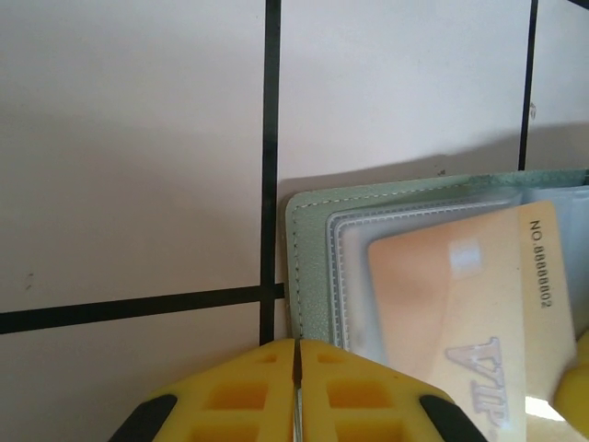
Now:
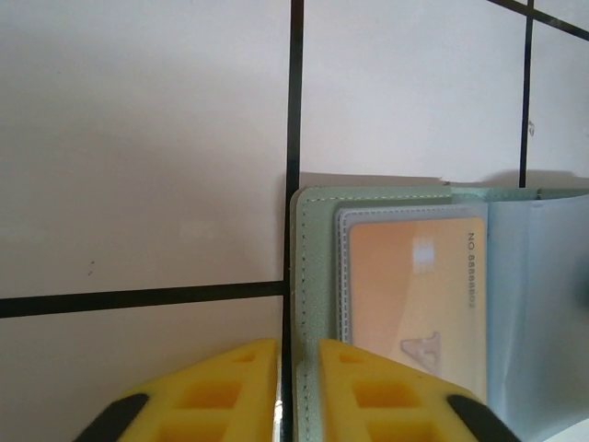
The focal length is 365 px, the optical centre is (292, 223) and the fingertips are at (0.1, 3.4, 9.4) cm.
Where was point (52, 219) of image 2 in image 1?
out of view
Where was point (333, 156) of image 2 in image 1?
[317, 144]
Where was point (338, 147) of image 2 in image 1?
[322, 135]
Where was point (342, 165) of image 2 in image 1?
[327, 155]
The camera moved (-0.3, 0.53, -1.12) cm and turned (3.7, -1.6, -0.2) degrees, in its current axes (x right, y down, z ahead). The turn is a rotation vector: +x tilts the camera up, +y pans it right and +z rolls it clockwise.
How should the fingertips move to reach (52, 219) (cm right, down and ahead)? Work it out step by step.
In image 1: out of view, so can't triangulate
Estimated depth ≈ 7.6 cm
Right of the camera = (x − centre x) × depth ÷ focal length = (52 − 292) × 7.6 ÷ 365 = -5.0 cm
Down from the camera = (y − centre y) × depth ÷ focal length = (219 − 223) × 7.6 ÷ 365 = -0.1 cm
Offset = (right, down, depth) − fingertips = (-5.0, -0.1, 7.6) − (0.1, 3.4, 9.4) = (-5.1, -3.5, -1.8) cm
Would closing now pinch that exact spot? no
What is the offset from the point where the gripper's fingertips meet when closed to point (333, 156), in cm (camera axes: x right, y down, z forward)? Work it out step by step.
In image 1: (317, 144)
Lens distortion: small
Corrected for the turn = (317, 144) rotated by (-3.7, 1.6, 0.2) degrees = (327, 168)
Parallax in y = 168 − 156 = 12 px
Pixels from centre = 168 − 223 = -55 px
Depth = (focal length × move down − pixels from centre × move ahead) ÷ parallax = (365 × 0.53 − (-55) × (-1.12)) ÷ 12 = (193.45 − 61.6) ÷ 12 = 131.85 ÷ 12 = 11.0 cm
Right of the camera = (x − centre x) × depth ÷ focal length = (333 − 292) × 11.0 ÷ 365 = 1.2 cm
Down from the camera = (y − centre y) × depth ÷ focal length = (156 − 223) × 11.0 ÷ 365 = -2.0 cm
Offset = (right, down, depth) − fingertips = (1.2, -2.0, 11.0) − (0.1, 3.4, 9.4) = (1.1, -5.4, 1.6) cm
Would closing now pinch that exact spot? no
